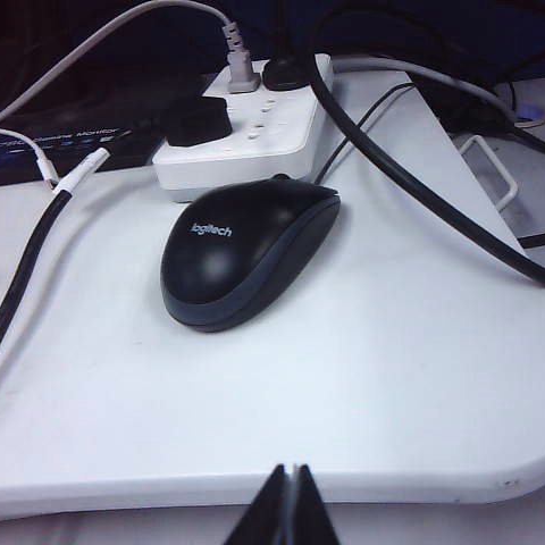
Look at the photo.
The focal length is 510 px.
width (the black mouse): 5.8 centimetres.
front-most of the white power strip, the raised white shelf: The raised white shelf.
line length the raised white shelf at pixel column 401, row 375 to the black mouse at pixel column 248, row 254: 7.8 centimetres.
